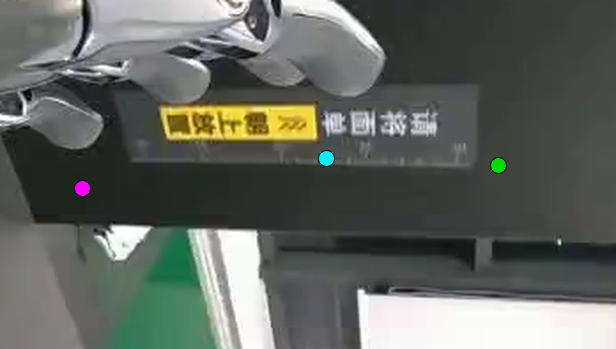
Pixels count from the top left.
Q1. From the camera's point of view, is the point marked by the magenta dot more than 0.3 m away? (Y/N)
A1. Y

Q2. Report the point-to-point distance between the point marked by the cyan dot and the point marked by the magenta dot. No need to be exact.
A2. about 0.16 m

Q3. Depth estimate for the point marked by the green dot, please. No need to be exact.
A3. about 0.41 m

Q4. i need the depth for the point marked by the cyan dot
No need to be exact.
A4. about 0.43 m

